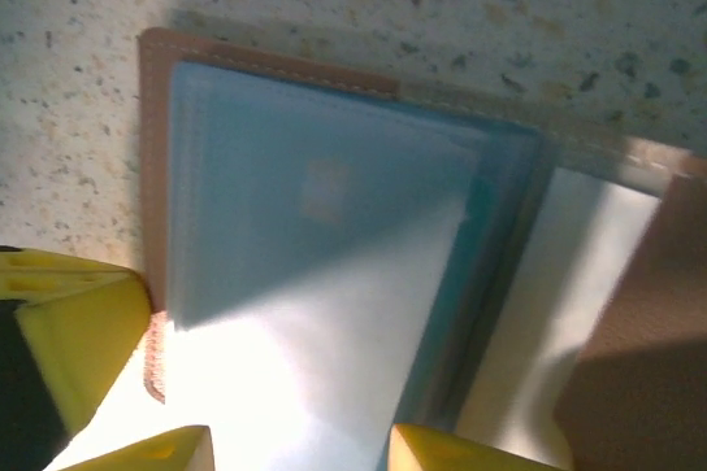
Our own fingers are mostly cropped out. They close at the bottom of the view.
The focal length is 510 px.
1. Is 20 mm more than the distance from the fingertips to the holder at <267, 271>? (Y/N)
N
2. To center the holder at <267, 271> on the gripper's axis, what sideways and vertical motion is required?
7 mm to the left / 25 mm up
